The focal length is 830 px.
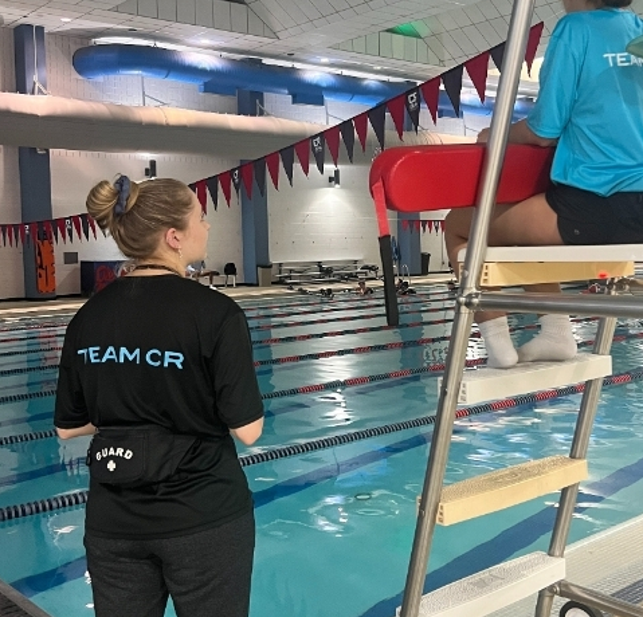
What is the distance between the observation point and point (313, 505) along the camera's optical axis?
3910mm

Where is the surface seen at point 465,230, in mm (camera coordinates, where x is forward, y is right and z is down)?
(1907, 332, -181)

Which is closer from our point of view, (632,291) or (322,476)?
(632,291)

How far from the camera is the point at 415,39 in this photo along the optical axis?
16713 millimetres

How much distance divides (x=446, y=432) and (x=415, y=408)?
4.19 m

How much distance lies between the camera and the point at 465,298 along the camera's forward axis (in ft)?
5.35

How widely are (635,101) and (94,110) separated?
43.0ft

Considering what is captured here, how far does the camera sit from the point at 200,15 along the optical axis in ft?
45.9

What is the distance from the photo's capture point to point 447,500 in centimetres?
166

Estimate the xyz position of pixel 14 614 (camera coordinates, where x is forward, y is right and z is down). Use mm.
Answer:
(2445, -869, 868)

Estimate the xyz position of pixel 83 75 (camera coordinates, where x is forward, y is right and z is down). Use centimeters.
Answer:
(1508, -427, -419)

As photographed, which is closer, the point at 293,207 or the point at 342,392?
the point at 342,392

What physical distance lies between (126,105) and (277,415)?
1121 cm

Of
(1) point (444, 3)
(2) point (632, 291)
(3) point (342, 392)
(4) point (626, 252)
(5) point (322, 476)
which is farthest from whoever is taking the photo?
(1) point (444, 3)

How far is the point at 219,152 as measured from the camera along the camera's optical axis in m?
15.4

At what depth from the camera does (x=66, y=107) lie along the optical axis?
13.5 meters

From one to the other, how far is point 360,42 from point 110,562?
15.5 meters

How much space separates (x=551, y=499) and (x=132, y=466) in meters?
2.82

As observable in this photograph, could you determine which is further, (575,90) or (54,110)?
(54,110)

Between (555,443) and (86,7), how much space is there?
36.4 ft

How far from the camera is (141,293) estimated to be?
5.09 feet

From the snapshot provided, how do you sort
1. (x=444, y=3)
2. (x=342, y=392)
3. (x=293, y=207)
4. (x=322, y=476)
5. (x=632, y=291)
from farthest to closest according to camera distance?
(x=293, y=207), (x=444, y=3), (x=342, y=392), (x=322, y=476), (x=632, y=291)

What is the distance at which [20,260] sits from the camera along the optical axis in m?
15.9
